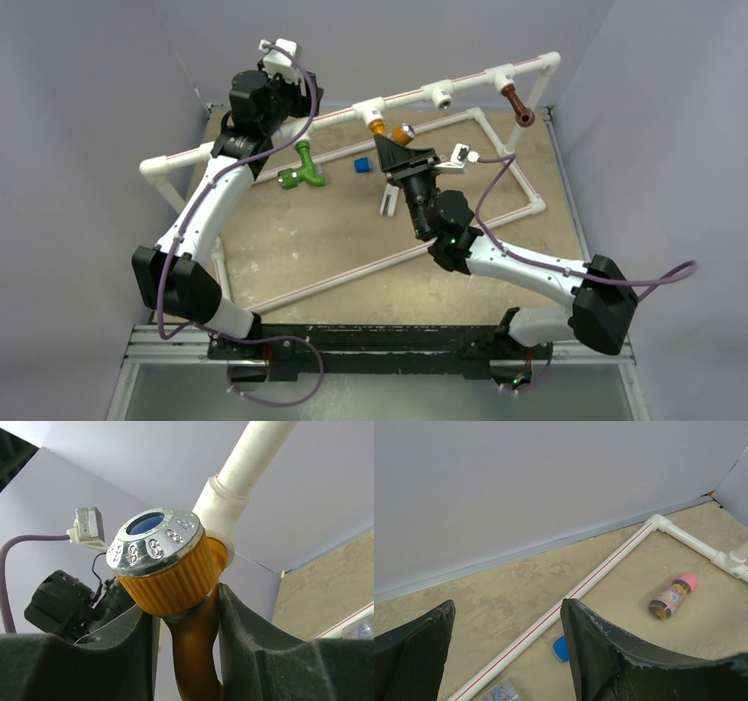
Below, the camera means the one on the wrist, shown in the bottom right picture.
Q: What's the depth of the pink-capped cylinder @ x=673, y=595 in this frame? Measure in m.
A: The pink-capped cylinder @ x=673, y=595 sits 0.496m from the camera.
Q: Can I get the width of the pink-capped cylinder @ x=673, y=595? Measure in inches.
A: A gripper closing on the pink-capped cylinder @ x=673, y=595 needs an opening of about 1.4in.
